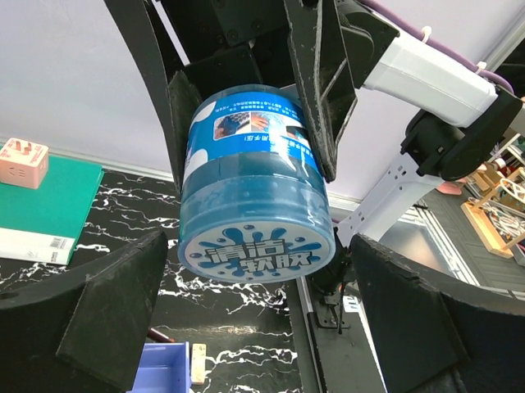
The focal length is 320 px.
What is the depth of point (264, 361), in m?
0.522
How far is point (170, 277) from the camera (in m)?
0.564
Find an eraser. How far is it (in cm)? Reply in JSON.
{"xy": [198, 363], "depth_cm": 47.2}
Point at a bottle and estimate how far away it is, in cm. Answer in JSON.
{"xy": [255, 188], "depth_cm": 11.2}
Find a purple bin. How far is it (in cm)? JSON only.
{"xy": [168, 369], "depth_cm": 45.5}
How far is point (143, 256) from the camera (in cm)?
12.0
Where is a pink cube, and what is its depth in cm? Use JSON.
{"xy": [20, 160], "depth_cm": 54.0}
